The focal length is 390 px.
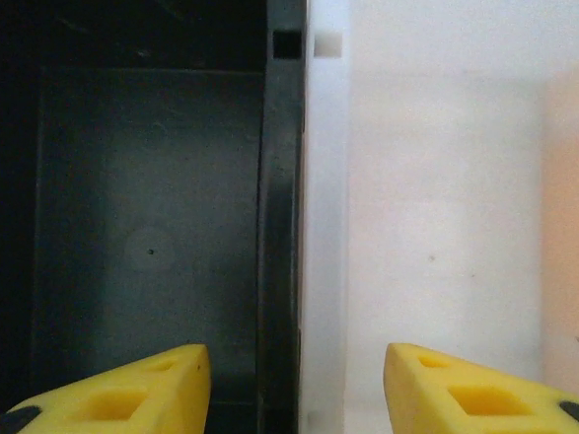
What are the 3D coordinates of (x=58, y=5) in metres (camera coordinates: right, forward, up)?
(-0.073, 0.121, 0.067)

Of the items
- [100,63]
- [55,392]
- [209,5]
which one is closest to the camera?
[55,392]

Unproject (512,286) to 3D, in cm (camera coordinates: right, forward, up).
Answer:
(9.8, 16.9, -3.1)

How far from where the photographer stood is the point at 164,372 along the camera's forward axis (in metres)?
0.075

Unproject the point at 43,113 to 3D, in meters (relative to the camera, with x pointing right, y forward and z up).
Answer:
(-0.106, 0.166, 0.044)

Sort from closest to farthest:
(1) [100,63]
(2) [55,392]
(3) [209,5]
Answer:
1. (2) [55,392]
2. (3) [209,5]
3. (1) [100,63]

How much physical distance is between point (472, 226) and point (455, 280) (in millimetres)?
25

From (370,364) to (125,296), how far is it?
109mm

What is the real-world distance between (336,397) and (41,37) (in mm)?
157

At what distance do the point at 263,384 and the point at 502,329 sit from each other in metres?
0.127

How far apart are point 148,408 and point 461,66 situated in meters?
0.177

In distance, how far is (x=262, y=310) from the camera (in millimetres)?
90

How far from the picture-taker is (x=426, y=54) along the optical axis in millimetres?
171

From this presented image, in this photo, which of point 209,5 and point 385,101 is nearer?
point 209,5

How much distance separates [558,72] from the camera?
16.7 cm

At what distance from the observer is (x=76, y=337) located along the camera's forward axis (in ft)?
0.537

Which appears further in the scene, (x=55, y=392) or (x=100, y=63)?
(x=100, y=63)

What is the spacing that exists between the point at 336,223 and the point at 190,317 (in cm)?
10.0

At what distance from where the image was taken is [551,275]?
0.163m

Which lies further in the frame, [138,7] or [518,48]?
[518,48]

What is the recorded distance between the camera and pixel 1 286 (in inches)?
5.71

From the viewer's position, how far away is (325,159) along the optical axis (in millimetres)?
91

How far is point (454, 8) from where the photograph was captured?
0.173m
